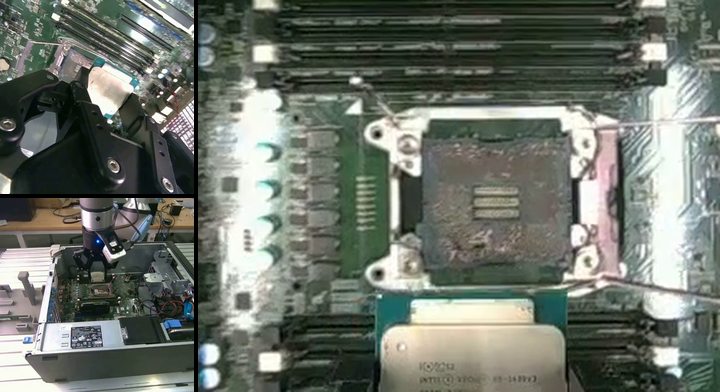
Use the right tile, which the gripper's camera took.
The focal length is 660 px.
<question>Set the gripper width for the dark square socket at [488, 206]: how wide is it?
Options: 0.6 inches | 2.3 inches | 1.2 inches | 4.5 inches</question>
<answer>2.3 inches</answer>
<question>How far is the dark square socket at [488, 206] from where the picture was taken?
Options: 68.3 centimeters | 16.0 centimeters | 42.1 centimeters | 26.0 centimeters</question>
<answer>26.0 centimeters</answer>
